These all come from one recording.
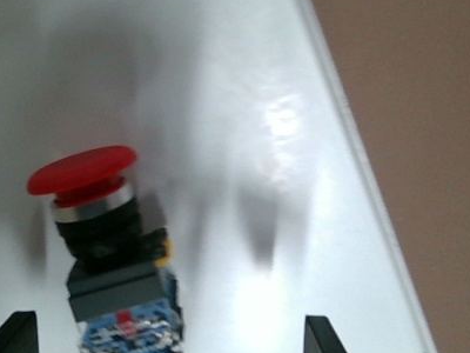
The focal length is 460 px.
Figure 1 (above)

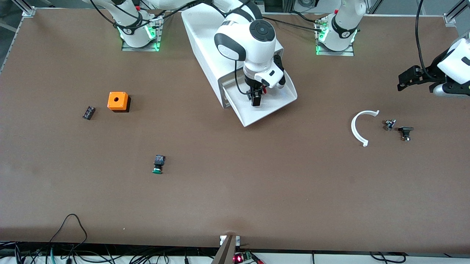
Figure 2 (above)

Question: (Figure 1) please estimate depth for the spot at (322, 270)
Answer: 20.3 cm

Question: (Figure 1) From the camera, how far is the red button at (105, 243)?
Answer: 16.1 cm

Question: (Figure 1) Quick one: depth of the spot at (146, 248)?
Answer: 17.0 cm

